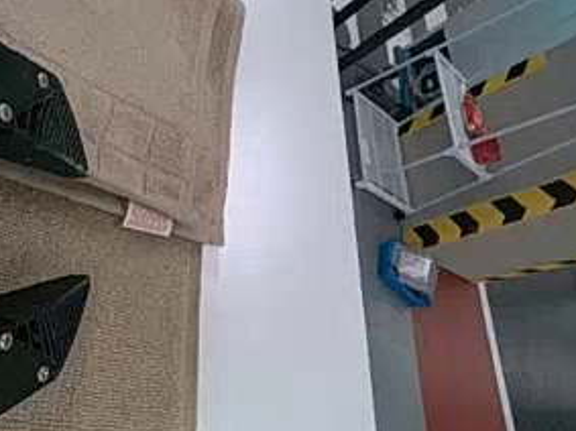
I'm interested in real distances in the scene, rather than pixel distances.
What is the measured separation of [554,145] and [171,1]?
193.4 centimetres

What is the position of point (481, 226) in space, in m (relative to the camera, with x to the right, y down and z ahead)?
(0.846, 0.051, 2.043)

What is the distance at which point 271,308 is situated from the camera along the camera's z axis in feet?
1.034

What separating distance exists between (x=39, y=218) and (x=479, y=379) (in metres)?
2.615

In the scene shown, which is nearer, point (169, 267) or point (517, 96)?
point (169, 267)

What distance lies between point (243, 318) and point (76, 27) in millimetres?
205

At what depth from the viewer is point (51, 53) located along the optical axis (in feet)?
0.734

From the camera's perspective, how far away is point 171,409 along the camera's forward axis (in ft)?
0.725

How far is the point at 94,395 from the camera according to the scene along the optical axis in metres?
0.197

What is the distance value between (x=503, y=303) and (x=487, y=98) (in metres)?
1.511

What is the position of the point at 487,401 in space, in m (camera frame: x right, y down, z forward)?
(1.034, 0.977, 2.395)

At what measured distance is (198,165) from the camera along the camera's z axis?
0.278 metres

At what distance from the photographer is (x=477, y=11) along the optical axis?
2346mm

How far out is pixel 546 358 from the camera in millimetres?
3318

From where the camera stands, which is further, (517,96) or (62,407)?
(517,96)

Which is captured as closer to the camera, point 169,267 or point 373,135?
point 169,267

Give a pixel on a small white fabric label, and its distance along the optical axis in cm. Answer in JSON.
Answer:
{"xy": [147, 218], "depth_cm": 23.7}

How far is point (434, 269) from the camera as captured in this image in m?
2.056
